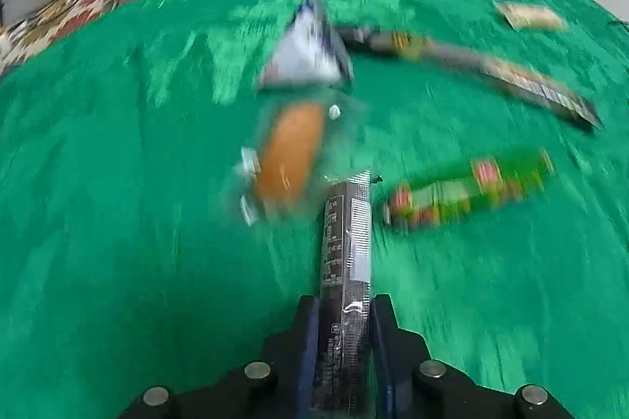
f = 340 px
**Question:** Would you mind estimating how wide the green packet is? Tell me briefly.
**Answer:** Something like 2.1 centimeters.

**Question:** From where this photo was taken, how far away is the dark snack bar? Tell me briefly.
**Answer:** Close to 11.9 centimeters.

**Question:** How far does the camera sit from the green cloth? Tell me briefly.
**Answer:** Roughly 14.7 centimeters from the viewpoint.

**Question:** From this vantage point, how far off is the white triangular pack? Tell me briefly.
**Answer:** Approximately 17.5 centimeters.

